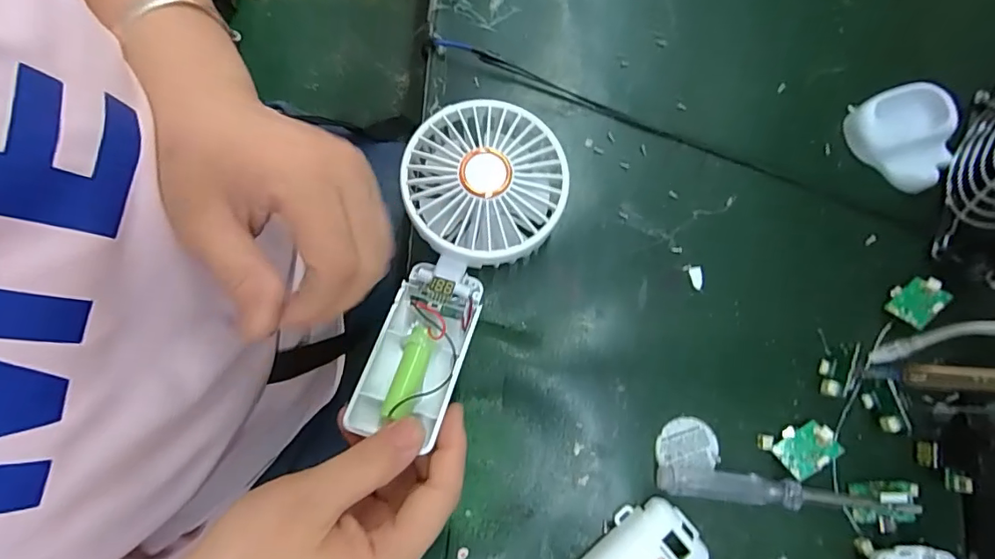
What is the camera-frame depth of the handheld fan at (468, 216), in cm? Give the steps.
Edges: (527, 111), (420, 455)
Real size across the view ≈ 18.9 cm
Size in the image = sqrt((527 - 420)^2 + (455 - 111)^2) = 360 px
Focal length ≈ 500 px
Depth = focal length * real size / size in the image = 500 * 18.9 / 360 = 26.2 cm
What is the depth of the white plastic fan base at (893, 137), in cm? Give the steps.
Edges: (841, 125), (958, 125)
Real size across the view ≈ 7.2 cm
Size in the image = 958 - 841 = 117 px
Depth = focal length * real size / size in the image = 500 * 7.2 / 117 = 30.8 cm
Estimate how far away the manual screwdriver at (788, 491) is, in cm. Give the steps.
Edges: (655, 478), (921, 509)
Real size across the view ≈ 14.3 cm
Size in the image = sqrt((921 - 655)^2 + (509 - 478)^2) = 268 px
Depth = focal length * real size / size in the image = 500 * 14.3 / 268 = 26.7 cm
